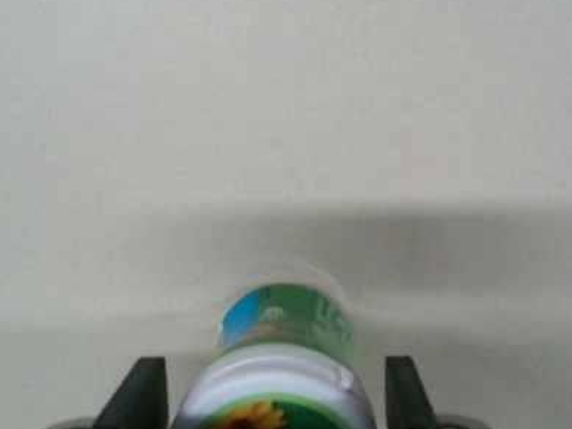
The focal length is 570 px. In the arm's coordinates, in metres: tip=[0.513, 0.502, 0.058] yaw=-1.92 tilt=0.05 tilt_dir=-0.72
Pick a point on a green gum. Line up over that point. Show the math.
Green gum: at (272, 417)
Where the gripper would land: (277, 375)
Offset right in the picture ≈ 0.000 m
Offset up in the picture ≈ -0.001 m
Picture right, in the arm's axes = (cos(yaw), sin(yaw)) = (cos(-1.92), sin(-1.92)) = (-0.342, -0.940)
Picture up, in the arm's axes = (-sin(yaw), cos(yaw)) = (0.940, -0.342)
Move = offset right × picture right + offset up × picture up = 0.000 × (-0.342, -0.940) + (-0.001) × (0.940, -0.342) = (-0.001, 0.000) m
New position = tip + move = (0.513, 0.502) + (-0.001, 0.000) = (0.512, 0.502) m
Distance to move = √((-0.001)² + 0.000²) = 0.001 m
Already lined up (within 0.02 m)? 0.001 < 0.02, so yes
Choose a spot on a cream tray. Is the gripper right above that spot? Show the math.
Cream tray: at (55, 120)
Where the gripper would land: (277, 375)
Offset right in the picture ≈ -0.084 m
Offset up in the picture ≈ 0.073 m
Picture right, in the arm's axes = (cos(yaw), sin(yaw)) = (cos(-1.92), sin(-1.92)) = (-0.342, -0.940)
Picture up, in the arm's axes = (-sin(yaw), cos(yaw)) = (0.940, -0.342)
Move = offset right × picture right + offset up × picture up = -0.084 × (-0.342, -0.940) + 0.073 × (0.940, -0.342) = (0.097, 0.054) m
New position = tip + move = (0.513, 0.502) + (0.097, 0.054) = (0.610, 0.556) m
Distance to move = √(0.097² + 0.054²) = 0.111 m
Lined up (within 0.02 m)? 0.111 ≥ 0.02, so no
